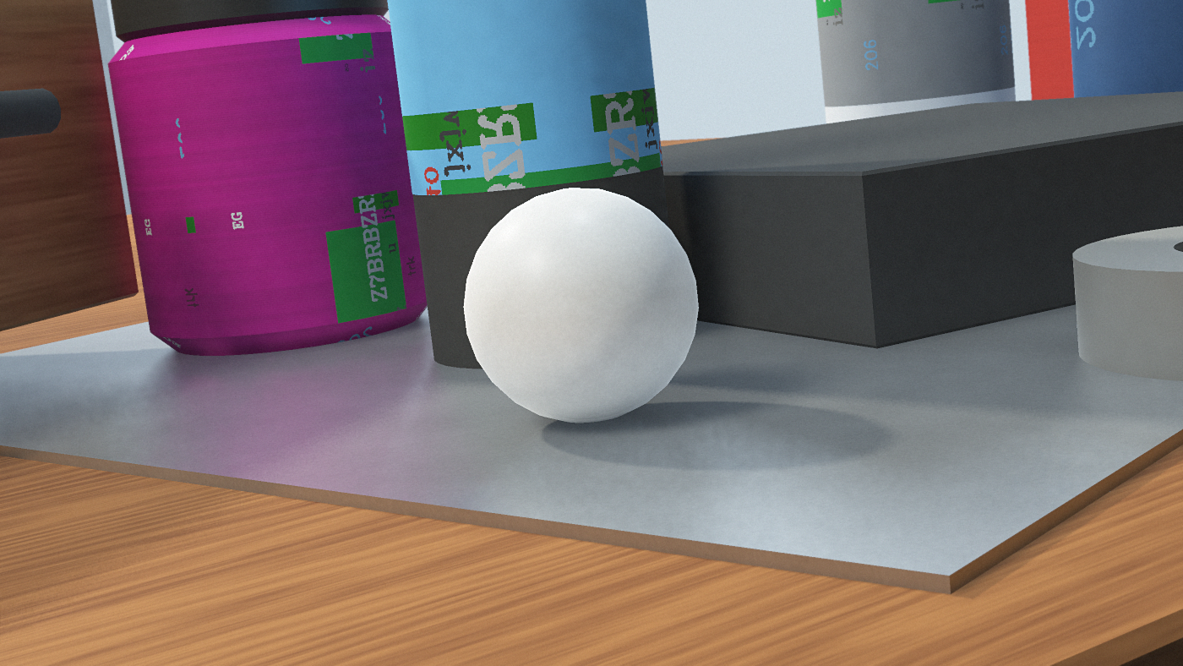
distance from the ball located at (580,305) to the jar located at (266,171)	16.5 cm
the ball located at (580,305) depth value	26.8 cm
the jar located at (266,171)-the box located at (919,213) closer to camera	The box
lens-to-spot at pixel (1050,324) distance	33.5 cm
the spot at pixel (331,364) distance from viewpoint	38.9 cm
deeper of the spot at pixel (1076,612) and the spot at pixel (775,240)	The spot at pixel (775,240)
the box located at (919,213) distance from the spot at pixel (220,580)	17.2 cm
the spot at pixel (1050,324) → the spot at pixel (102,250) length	26.0 cm
